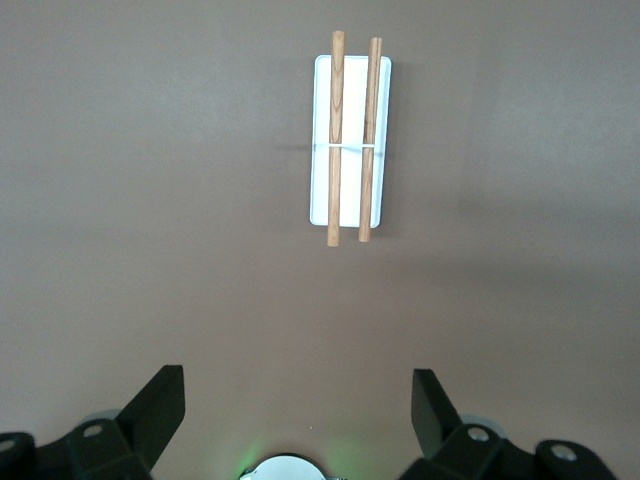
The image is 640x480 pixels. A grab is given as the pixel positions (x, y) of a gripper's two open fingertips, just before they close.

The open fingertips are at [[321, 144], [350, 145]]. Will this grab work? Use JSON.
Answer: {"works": true}

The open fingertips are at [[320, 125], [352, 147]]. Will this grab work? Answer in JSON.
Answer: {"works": true}

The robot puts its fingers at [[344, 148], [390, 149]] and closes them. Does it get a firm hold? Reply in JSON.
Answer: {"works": false, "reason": "blocked"}

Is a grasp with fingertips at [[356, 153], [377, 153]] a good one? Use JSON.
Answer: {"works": true}

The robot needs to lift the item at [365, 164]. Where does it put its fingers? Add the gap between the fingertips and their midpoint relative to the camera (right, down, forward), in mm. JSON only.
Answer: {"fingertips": [[353, 145], [381, 146]], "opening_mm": 36, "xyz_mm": [57, -126, 496]}

